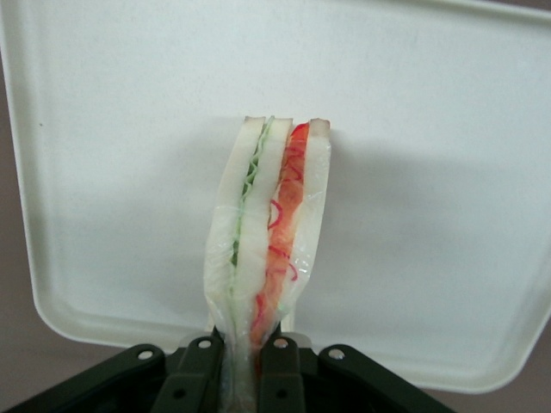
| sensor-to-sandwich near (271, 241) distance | 6 inches |
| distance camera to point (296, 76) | 8 inches |
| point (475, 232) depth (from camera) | 9 inches |
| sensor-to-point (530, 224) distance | 9 inches |
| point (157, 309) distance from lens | 10 inches |
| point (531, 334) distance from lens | 10 inches |
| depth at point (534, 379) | 11 inches |
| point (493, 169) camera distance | 9 inches |
